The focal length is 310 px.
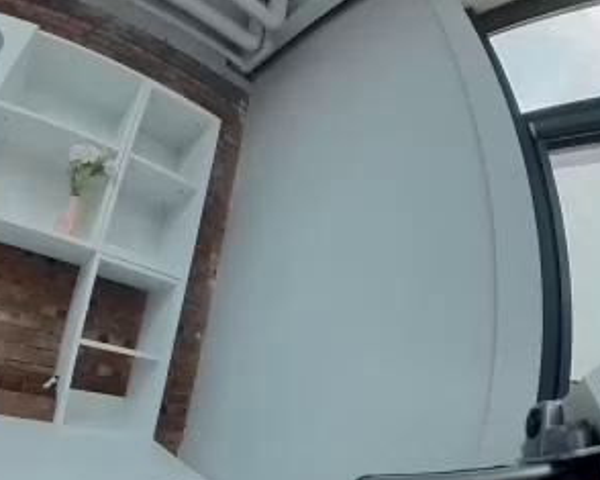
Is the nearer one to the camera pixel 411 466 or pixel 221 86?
pixel 411 466

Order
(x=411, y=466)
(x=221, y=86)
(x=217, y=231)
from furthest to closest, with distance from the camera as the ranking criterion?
1. (x=221, y=86)
2. (x=217, y=231)
3. (x=411, y=466)

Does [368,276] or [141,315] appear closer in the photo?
[368,276]

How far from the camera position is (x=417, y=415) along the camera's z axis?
691 millimetres

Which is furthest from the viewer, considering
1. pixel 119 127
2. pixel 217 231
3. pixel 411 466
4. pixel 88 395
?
pixel 217 231

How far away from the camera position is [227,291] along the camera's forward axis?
4.282 ft

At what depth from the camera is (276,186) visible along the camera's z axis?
54.90 inches

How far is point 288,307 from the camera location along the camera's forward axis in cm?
107.1

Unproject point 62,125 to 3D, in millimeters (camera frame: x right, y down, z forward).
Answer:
(-629, -383, 733)

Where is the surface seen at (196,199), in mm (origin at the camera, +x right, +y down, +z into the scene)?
(-341, -152, 1058)

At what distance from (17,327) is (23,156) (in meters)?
0.611

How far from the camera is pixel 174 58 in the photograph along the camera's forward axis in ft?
5.168

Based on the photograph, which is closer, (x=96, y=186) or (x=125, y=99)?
(x=96, y=186)

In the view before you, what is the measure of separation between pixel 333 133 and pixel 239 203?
1.727ft

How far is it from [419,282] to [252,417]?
0.667m

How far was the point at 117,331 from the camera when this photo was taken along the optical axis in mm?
964

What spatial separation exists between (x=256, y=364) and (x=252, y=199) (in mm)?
764

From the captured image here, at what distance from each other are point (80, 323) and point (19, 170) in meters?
0.622

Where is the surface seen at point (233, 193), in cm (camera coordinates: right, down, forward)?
(-32.0, -24.3, 159.5)

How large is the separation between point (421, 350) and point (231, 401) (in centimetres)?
67.7

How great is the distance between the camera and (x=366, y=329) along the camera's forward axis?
0.877 meters

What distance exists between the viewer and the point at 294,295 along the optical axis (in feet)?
3.534

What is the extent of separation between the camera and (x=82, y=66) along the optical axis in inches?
34.70
